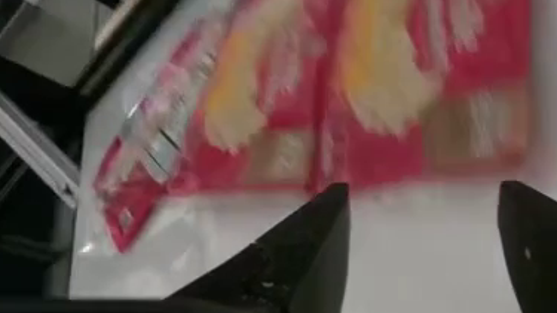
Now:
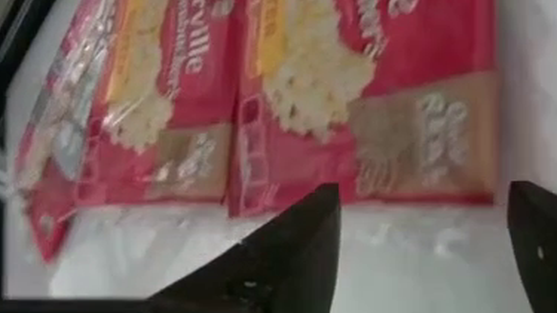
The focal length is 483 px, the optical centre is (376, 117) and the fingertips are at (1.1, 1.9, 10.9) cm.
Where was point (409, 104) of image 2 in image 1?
[466, 103]
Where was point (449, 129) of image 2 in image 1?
[495, 117]
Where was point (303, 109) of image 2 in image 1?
[382, 114]
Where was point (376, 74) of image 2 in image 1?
[442, 85]
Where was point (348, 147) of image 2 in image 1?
[418, 137]
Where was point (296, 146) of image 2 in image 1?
[375, 139]
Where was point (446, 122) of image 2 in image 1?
[492, 111]
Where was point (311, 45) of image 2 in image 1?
[390, 70]
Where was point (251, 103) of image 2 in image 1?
[337, 112]
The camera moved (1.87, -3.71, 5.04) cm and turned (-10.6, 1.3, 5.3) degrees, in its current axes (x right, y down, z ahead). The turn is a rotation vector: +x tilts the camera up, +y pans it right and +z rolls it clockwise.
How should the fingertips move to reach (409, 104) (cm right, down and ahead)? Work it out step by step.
Same point in image 1: (466, 103)
Lens distortion: small
With the camera's turn undone = (466, 103) rotated by (10.6, -1.3, -5.3) degrees = (451, 4)
Parallax in y = 4 - 104 = -100 px
Pixels from centre = 4 - 117 = -113 px
Depth = (focal length · move down - pixels from centre · move ahead) / parallax = (483 · (-3.71) - (-113) · 5.04) / (-100) = (-1791.93 - (-569.52)) / (-100) = -1222.41 / (-100) = 12.2 cm
Right of the camera = (x - centre x) · depth / focal length = (409 - 376) · 12.2 / 483 = 0.8 cm
Down from the camera = (y - centre y) · depth / focal length = (104 - 117) · 12.2 / 483 = -0.3 cm
Offset = (right, down, depth) - fingertips = (0.8, -0.3, 12.2) - (1.1, 1.9, 10.9) = (-0.3, -2.2, 1.3) cm
If I closed now, would that point be between the fingertips? no
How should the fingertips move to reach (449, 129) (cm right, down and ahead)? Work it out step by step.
Same point in image 1: (495, 117)
Lens distortion: small
With the camera's turn undone = (495, 117) rotated by (10.6, -1.3, -5.3) degrees = (481, 16)
Parallax in y = 16 - 129 = -113 px
Pixels from centre = 16 - 117 = -101 px
Depth = (focal length · move down - pixels from centre · move ahead) / parallax = (483 · (-3.71) - (-101) · 5.04) / (-113) = (-1791.93 - (-509.04)) / (-113) = -1282.89 / (-113) = 11.4 cm
Right of the camera = (x - centre x) · depth / focal length = (449 - 376) · 11.4 / 483 = 1.7 cm
Down from the camera = (y - centre y) · depth / focal length = (129 - 117) · 11.4 / 483 = 0.3 cm
Offset = (right, down, depth) - fingertips = (1.7, 0.3, 11.4) - (1.1, 1.9, 10.9) = (0.6, -1.6, 0.5) cm
If I closed now, would that point be between the fingertips? maybe
